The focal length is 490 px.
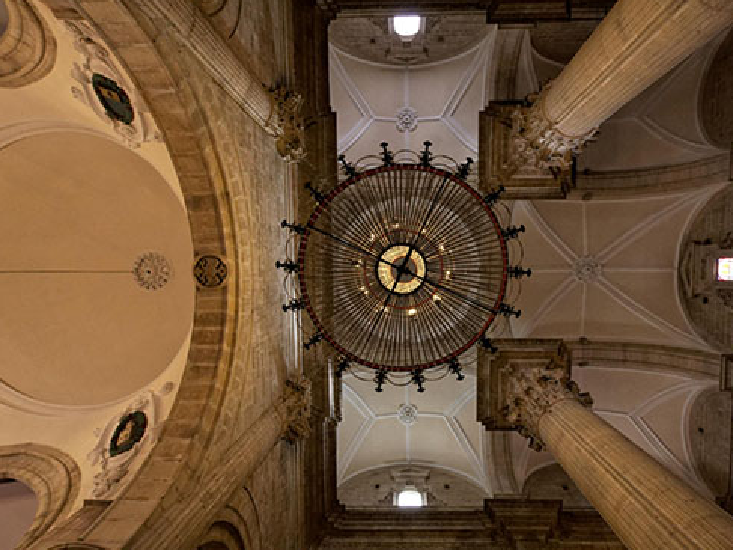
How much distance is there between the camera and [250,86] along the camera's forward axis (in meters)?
6.84

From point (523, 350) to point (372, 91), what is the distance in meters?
7.57

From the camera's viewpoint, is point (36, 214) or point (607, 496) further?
point (36, 214)

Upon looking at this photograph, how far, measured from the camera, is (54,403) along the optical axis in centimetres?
812

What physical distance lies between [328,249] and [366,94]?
24.4 feet

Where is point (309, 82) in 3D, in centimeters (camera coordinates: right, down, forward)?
(-101, -350, 916)

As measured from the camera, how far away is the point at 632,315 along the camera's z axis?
38.8 feet

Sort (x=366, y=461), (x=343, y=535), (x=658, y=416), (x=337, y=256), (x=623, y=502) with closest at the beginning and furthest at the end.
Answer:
(x=623, y=502), (x=337, y=256), (x=343, y=535), (x=658, y=416), (x=366, y=461)

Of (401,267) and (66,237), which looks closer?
(401,267)

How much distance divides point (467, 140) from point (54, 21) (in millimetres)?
9294

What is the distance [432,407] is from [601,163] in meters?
8.28

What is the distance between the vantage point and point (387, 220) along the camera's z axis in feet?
20.6

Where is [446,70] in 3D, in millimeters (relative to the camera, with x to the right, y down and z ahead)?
(2053, -5110, 12381)

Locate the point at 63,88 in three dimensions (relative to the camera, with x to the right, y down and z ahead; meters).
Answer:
(-3.95, -2.43, 6.78)

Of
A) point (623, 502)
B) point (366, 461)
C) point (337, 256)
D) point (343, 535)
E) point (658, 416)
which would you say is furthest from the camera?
point (366, 461)

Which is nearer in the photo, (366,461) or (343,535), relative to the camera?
(343,535)

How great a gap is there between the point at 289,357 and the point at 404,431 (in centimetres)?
799

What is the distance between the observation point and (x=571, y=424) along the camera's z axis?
7102 mm

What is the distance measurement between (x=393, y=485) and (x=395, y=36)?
12244 millimetres

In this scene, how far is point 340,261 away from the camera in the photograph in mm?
7178

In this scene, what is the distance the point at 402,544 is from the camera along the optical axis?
9591 millimetres

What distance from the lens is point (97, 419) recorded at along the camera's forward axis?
769 cm

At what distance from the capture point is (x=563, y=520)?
31.5 feet
